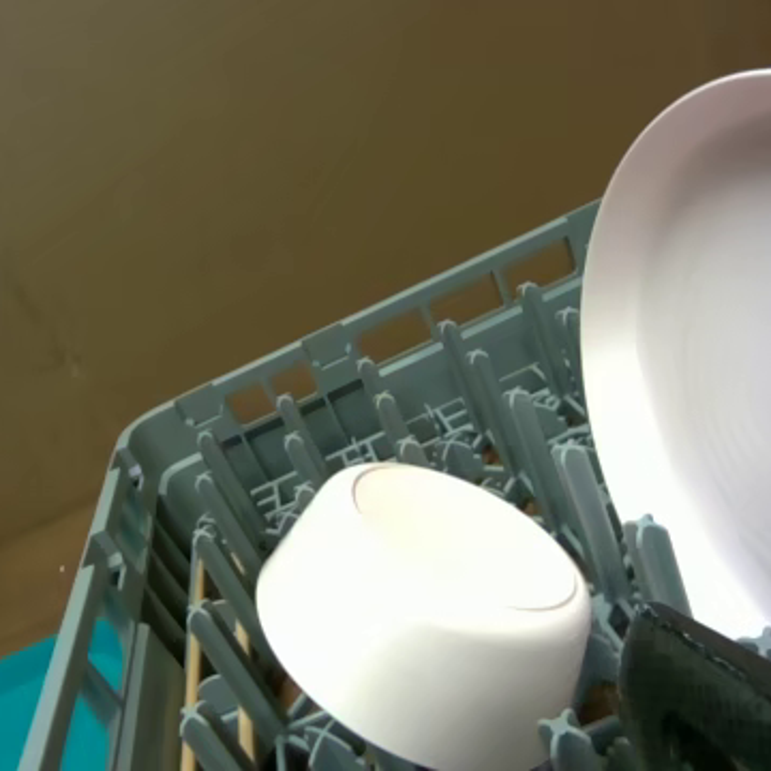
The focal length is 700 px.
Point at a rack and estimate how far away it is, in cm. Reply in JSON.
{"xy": [249, 418], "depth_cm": 47.7}
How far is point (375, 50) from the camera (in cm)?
54.7
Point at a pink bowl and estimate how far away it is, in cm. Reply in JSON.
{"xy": [422, 590], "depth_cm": 20.6}
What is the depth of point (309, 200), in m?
0.582
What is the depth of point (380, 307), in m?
0.458
